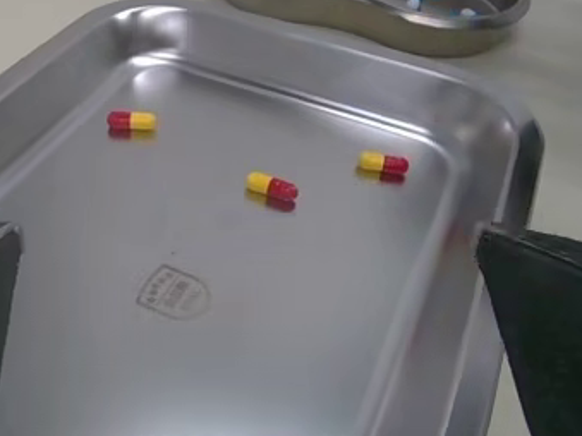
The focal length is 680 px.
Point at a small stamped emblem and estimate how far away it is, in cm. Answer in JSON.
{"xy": [172, 292], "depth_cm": 22.9}
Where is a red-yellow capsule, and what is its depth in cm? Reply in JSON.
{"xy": [263, 184], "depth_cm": 26.3}
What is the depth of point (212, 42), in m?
0.329
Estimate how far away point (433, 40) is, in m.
0.338
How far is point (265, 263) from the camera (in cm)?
24.0
